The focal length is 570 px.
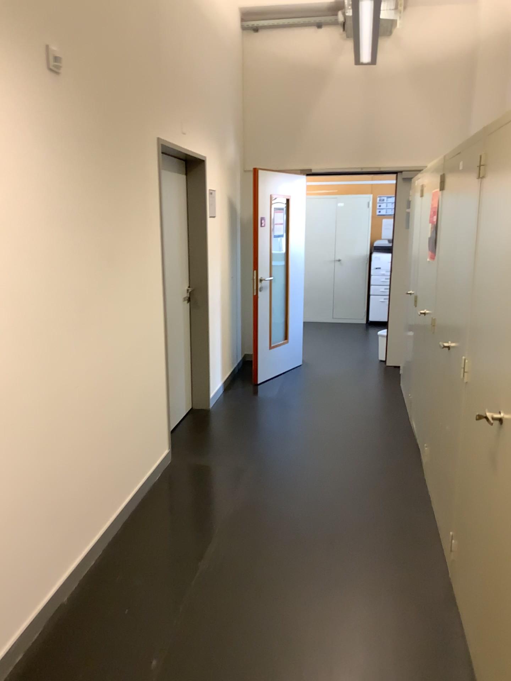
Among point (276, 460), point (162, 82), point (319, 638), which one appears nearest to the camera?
point (319, 638)

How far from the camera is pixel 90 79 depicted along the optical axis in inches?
96.3

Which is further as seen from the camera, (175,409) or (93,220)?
(175,409)

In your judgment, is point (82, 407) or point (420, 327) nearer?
point (82, 407)

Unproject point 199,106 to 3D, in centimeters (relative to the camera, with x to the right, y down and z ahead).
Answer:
(-41, -168, 419)

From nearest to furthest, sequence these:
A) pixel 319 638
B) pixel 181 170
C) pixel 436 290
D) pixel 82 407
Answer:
pixel 319 638 → pixel 82 407 → pixel 436 290 → pixel 181 170

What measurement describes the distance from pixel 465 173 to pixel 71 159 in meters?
1.62

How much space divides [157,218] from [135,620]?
7.14 feet

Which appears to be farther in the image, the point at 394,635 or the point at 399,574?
the point at 399,574

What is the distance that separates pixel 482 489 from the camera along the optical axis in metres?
2.00

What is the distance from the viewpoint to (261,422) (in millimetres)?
4387

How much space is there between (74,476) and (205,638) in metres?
0.86

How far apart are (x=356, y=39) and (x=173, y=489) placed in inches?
132

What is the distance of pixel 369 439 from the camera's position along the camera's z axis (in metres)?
4.03

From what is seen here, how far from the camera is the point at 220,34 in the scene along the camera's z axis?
4.89 m

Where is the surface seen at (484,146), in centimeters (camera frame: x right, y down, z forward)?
(88, -72, 217)

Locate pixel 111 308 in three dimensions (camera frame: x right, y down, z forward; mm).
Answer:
(-702, -120, 2783)

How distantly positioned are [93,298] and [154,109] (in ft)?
4.34

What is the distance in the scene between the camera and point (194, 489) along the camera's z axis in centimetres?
331

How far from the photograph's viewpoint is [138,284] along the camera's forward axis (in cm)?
314

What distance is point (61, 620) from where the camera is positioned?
88.0 inches

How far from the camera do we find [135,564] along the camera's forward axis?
102 inches

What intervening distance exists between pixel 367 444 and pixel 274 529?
1.28 meters
